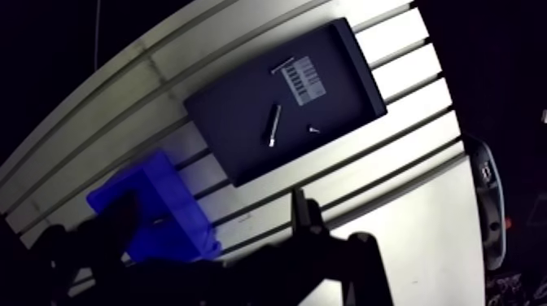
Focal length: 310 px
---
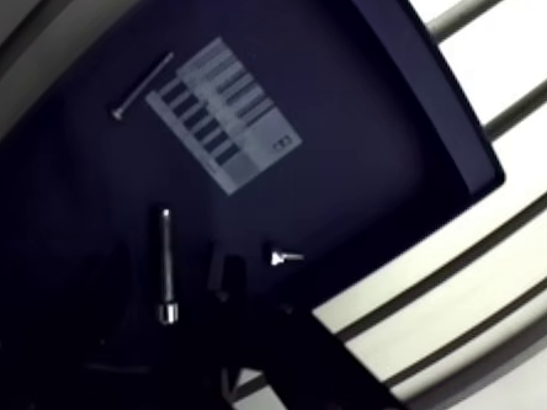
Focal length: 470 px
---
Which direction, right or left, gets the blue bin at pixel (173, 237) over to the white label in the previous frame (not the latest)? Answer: right
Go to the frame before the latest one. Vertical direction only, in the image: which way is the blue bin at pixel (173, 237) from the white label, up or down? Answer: down
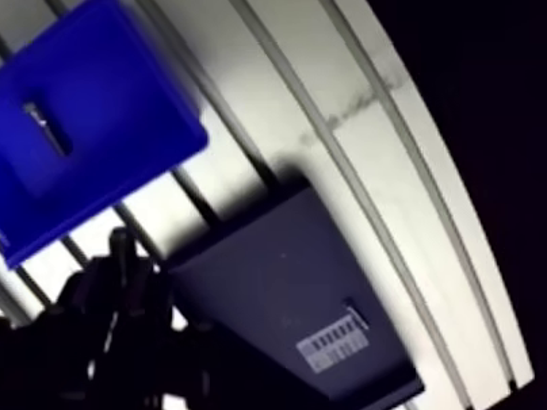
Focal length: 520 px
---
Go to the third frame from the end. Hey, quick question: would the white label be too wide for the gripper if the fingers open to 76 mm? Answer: no
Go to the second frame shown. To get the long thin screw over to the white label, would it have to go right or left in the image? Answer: right
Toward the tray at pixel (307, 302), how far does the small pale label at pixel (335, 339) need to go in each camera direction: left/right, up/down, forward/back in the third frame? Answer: 25 mm left; 32 mm up; 12 mm back
